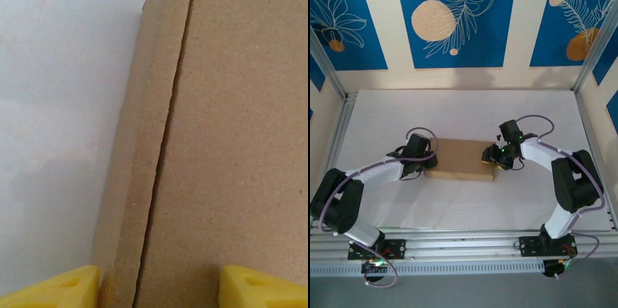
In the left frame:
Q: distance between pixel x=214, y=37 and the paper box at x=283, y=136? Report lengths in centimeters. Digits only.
3.9

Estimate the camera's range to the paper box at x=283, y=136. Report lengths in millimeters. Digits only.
103

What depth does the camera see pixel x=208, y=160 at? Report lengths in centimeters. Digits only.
9.4

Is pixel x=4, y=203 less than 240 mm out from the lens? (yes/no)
Yes

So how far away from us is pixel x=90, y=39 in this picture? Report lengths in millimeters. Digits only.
138

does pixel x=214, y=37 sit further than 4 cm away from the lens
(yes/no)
Yes

